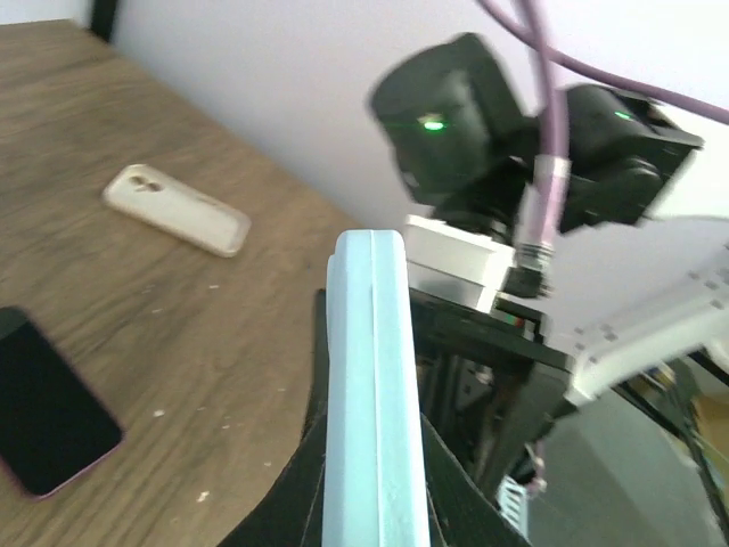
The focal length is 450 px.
**What's the depth of the spot at pixel x=321, y=250 in this frame?
A. 15.8 cm
B. 63.4 cm
C. 31.7 cm
D. 126.9 cm**
B

**Looking at this photo, what's the depth of the spot at pixel x=264, y=470?
A. 39.0 cm
B. 172.3 cm
C. 82.0 cm
D. 18.6 cm**
A

**What's nearer the camera in this picture, the spot at pixel x=564, y=250 or the spot at pixel x=429, y=226?
A. the spot at pixel x=429, y=226
B. the spot at pixel x=564, y=250**
A

**Distance of the spot at pixel x=43, y=22 relative to the spot at pixel x=264, y=470?
A. 25.5 cm
B. 42.1 cm
C. 69.6 cm**
C

